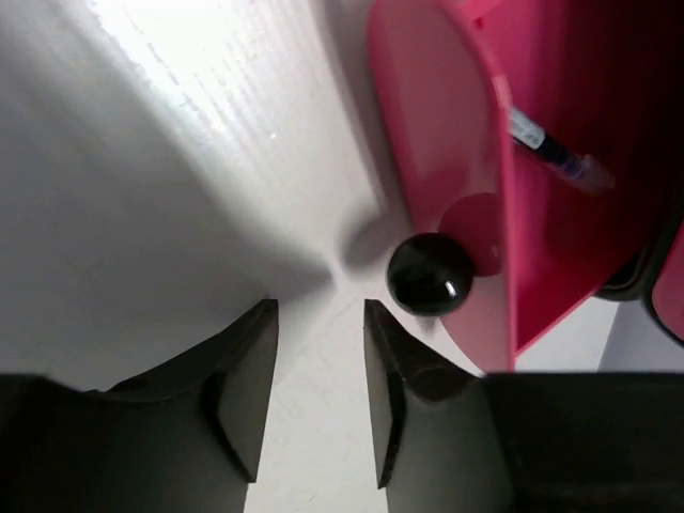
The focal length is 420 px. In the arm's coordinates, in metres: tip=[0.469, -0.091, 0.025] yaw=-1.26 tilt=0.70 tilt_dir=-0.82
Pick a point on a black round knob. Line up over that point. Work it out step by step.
Black round knob: at (431, 271)
Going straight down, the gripper lands at: (301, 291)
Error right in the picture ≈ 0.028 m
Error up in the picture ≈ 0.017 m
Picture right, in the arm's axes = (cos(yaw), sin(yaw)) = (cos(-1.26), sin(-1.26)) = (0.306, -0.952)
Picture up, in the arm's axes = (-sin(yaw), cos(yaw)) = (0.952, 0.306)
Move = error right · picture right + error up · picture up = 0.028 · (0.306, -0.952) + 0.017 · (0.952, 0.306) = (0.025, -0.021) m
Target = tip + move = (0.469, -0.091) + (0.025, -0.021) = (0.494, -0.112) m
Length of the move = √(0.025² + (-0.021)²) = 0.033 m
Lined up already (within 0.02 m)? 0.033 ≥ 0.02, so no
